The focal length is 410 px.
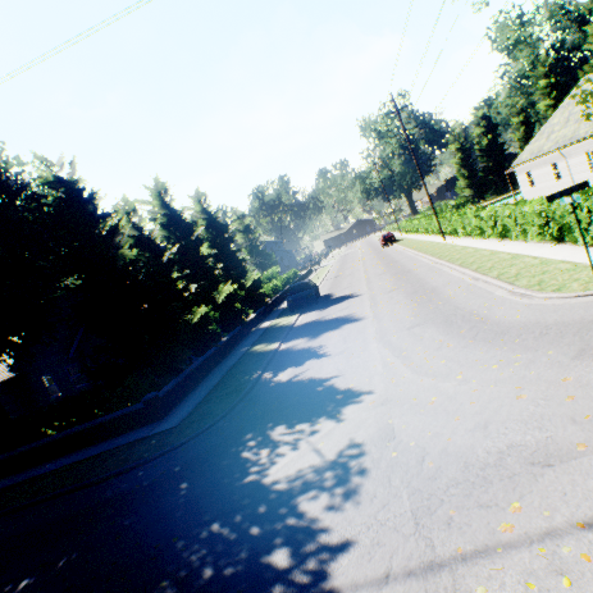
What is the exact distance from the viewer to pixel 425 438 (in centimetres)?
655

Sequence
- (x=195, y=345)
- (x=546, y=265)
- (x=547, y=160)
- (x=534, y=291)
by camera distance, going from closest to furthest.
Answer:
1. (x=534, y=291)
2. (x=546, y=265)
3. (x=195, y=345)
4. (x=547, y=160)

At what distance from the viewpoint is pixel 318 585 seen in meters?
4.63

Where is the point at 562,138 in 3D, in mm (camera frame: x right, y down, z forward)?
(19793, -11672, 29520)

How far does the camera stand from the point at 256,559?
5.50 m

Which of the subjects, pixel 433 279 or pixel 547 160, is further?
pixel 547 160

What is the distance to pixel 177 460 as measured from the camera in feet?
33.3

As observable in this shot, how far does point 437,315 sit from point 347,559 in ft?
31.1

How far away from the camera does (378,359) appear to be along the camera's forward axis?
1125 cm

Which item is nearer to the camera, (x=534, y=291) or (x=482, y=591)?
(x=482, y=591)

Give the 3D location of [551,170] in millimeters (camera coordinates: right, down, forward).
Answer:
(20632, -10128, 32211)

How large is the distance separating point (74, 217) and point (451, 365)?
14.6 metres

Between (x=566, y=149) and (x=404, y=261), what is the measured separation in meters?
14.3

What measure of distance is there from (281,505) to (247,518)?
0.57 metres

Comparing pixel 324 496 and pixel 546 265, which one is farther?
pixel 546 265

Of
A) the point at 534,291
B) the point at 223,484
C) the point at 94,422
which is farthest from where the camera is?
the point at 94,422

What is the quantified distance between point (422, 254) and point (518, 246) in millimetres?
11417

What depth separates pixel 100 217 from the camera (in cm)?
1702

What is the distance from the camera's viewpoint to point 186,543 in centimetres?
654

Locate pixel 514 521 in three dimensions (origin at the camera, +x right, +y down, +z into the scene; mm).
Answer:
(2348, 2428, 4322)

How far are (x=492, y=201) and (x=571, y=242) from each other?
150ft

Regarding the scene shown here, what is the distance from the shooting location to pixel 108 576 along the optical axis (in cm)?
656

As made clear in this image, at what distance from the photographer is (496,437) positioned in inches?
229
